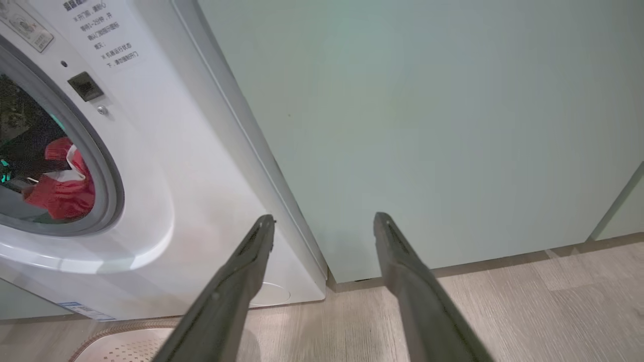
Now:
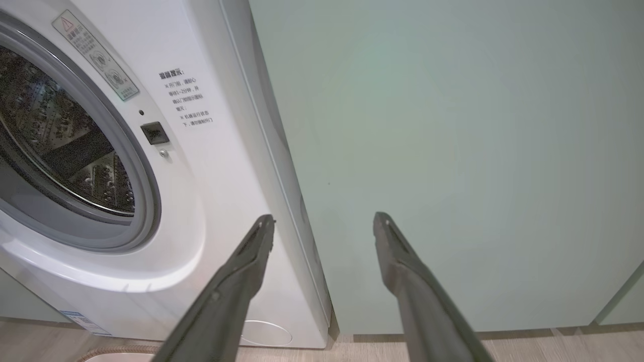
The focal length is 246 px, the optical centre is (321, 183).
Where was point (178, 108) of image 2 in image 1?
[96, 46]
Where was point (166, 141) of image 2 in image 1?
[100, 94]
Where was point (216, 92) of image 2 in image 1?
[133, 16]
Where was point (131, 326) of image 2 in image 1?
[131, 306]
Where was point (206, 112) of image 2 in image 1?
[128, 45]
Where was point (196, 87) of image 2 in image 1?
[109, 14]
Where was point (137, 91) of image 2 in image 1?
[51, 38]
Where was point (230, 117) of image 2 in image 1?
[158, 47]
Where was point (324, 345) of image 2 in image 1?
[323, 296]
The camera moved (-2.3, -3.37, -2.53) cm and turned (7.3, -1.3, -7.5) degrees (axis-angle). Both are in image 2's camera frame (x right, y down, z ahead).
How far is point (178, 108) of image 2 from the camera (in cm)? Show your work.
Match in image 1: (96, 46)
Lens distortion: too large to triangulate
Depth ≈ 21.4 cm
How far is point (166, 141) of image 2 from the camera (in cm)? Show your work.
Match in image 1: (100, 94)
Lens distortion: too large to triangulate
Depth ≈ 25.5 cm
